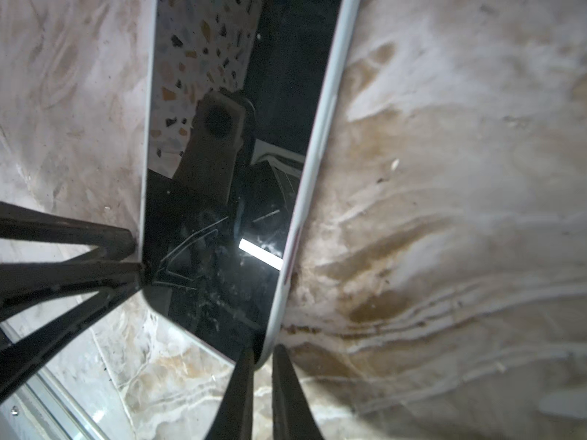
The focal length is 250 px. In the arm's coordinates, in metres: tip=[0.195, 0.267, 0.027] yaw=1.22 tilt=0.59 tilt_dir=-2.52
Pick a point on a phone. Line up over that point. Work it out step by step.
Phone: at (228, 190)
Going straight down, the gripper lands at: (266, 351)
Offset right in the picture ≈ -0.016 m
Offset up in the picture ≈ 0.060 m
Picture right, in the arm's axes = (cos(yaw), sin(yaw)) = (cos(1.22), sin(1.22)) = (0.344, 0.939)
Picture up, in the arm's axes = (-sin(yaw), cos(yaw)) = (-0.939, 0.344)
Move = offset right * picture right + offset up * picture up = -0.016 * (0.344, 0.939) + 0.060 * (-0.939, 0.344) = (-0.062, 0.006) m
New position = tip + move = (0.195, 0.267) + (-0.062, 0.006) = (0.133, 0.273) m
Distance to move = sqrt((-0.062)^2 + 0.006^2) = 0.062 m
Lined up already (within 0.02 m)? 0.062 >= 0.02, so no
